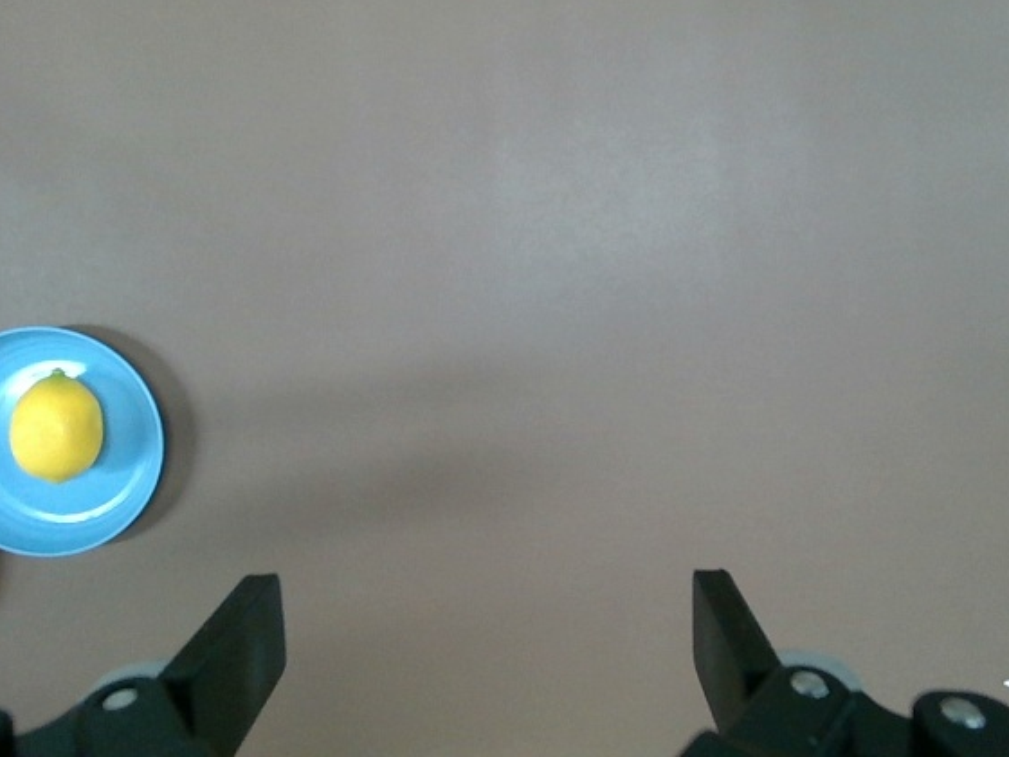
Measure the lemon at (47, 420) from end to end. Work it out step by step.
True size ≈ 7.6 cm
Edge pixels: (22, 395), (91, 464)
Size in pixels = √((91 − 22)² + (464 − 395)²) = 98 px
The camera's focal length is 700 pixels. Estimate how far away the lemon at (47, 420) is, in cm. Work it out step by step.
Depth = focal length × true size ÷ size in pixels = 700 × 7.6 ÷ 98 = 54.3 cm
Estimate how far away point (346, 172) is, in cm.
60.7
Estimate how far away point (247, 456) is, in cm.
62.4
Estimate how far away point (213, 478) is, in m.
0.624
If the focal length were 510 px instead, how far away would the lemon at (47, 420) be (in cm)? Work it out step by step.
Depth = focal length × true size ÷ size in pixels = 510 × 7.6 ÷ 98 = 39.6 cm
